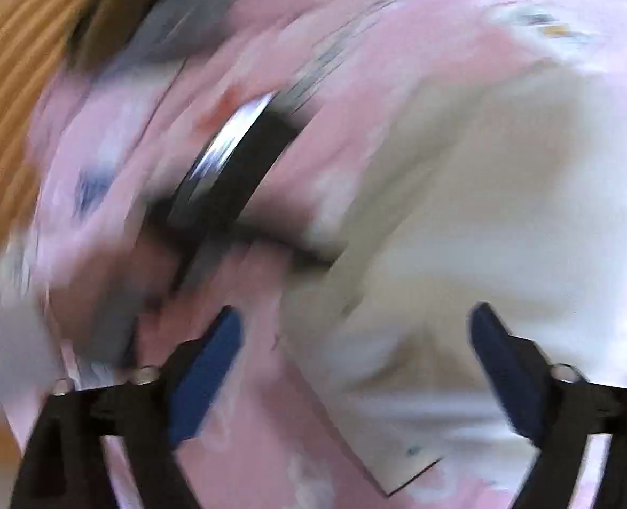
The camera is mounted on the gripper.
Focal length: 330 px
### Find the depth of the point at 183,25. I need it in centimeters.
47.5 centimeters.

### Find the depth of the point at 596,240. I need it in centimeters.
23.9 centimeters.

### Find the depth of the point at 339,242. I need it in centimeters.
34.8 centimeters.

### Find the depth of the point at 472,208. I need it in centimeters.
30.8 centimeters.

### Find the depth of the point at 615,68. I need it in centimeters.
29.1 centimeters.

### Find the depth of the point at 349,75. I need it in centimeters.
43.8 centimeters.

